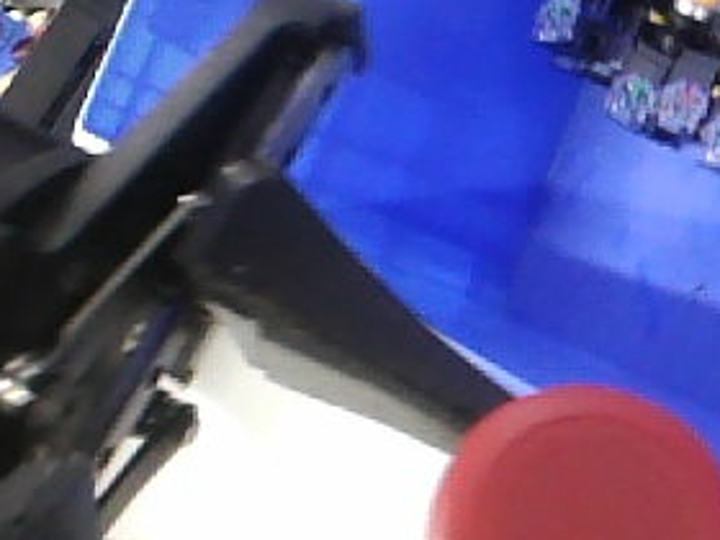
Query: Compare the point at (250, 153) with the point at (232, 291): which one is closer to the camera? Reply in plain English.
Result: Between the point at (232, 291) and the point at (250, 153), the nearer to the camera turns out to be the point at (232, 291).
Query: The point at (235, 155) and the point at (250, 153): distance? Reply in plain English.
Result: As the crow flies, the point at (235, 155) to the point at (250, 153) is 0.3 cm.
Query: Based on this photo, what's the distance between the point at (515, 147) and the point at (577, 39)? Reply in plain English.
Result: The segment joining the point at (515, 147) and the point at (577, 39) has a length of 8.7 cm.
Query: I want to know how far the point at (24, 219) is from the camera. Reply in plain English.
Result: As far as I can tell, the point at (24, 219) is 19.1 cm from the camera.
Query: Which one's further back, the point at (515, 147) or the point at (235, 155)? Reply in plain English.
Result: For the point at (515, 147) versus the point at (235, 155), the deeper object is the point at (515, 147).
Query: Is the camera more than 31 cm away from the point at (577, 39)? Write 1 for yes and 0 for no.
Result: 1
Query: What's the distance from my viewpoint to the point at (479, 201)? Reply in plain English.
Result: The scene depth at the point at (479, 201) is 68.0 cm.
